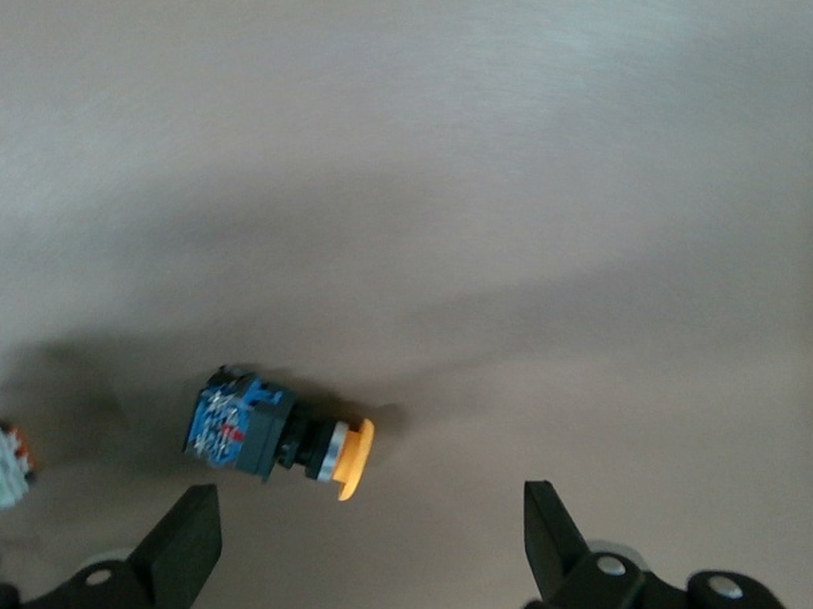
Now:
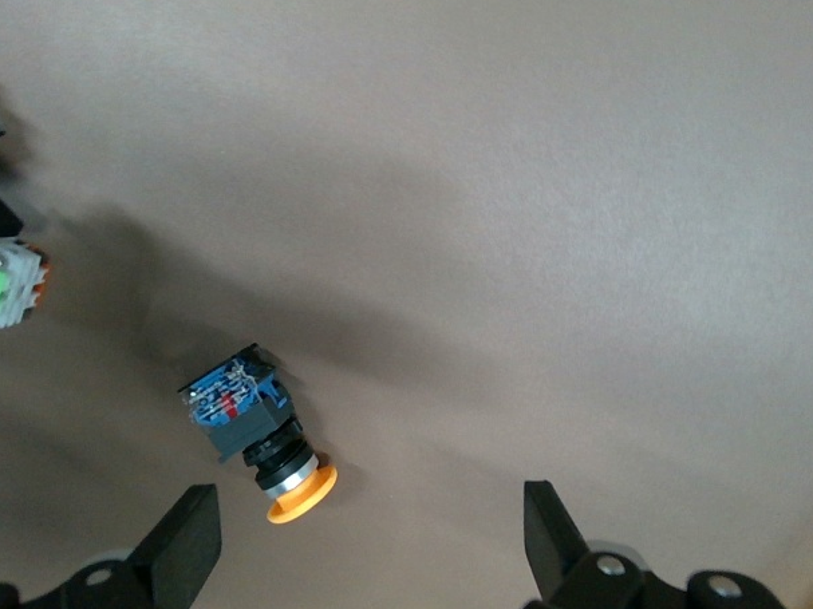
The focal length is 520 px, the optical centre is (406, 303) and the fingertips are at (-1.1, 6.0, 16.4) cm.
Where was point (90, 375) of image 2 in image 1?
[121, 488]
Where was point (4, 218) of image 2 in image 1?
out of view
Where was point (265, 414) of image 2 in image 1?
[264, 418]
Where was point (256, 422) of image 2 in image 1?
[263, 430]
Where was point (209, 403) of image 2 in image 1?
[214, 442]
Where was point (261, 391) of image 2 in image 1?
[250, 401]
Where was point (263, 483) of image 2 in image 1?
[312, 474]
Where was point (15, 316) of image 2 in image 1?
[19, 487]
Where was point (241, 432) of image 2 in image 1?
[258, 447]
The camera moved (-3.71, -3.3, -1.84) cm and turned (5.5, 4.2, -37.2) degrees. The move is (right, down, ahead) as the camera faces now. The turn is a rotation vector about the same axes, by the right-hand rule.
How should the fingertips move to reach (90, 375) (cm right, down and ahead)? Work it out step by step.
In image 1: (121, 488)
Lens distortion: small
With the camera's turn undone = (121, 488) rotated by (-5.5, -4.2, 37.2) degrees = (-11, 312)
Disparity in x = -11 - 90 = -101 px
Pixels from centre = -11 - 406 = -417 px
Depth = (focal length × move right - pixels from centre × move ahead) / disparity = (520 × (-3.71) - (-417) × (-1.84)) / (-101) = (-1929.2 - 767.28) / (-101) = -2696.48 / (-101) = 26.7 cm
Right of the camera ≈ -16.4 cm
Down from the camera ≈ 3.7 cm
From the fingertips = (right, down, depth) - fingertips = (-16.4, 3.7, 26.7) - (-1.1, 6.0, 16.4) = (-15.3, -2.3, 10.3) cm
If I closed now, would that point be between the fingertips? no
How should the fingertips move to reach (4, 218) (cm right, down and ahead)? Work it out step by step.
In image 1: out of view, so can't triangulate
Estimated depth ≈ 24.4 cm
Right of the camera ≈ -19.1 cm
Down from the camera ≈ -4.0 cm
From the fingertips = (right, down, depth) - fingertips = (-19.1, -4.0, 24.4) - (-1.1, 6.0, 16.4) = (-18.0, -10.0, 8.0) cm
If I closed now, would that point be between the fingertips? no
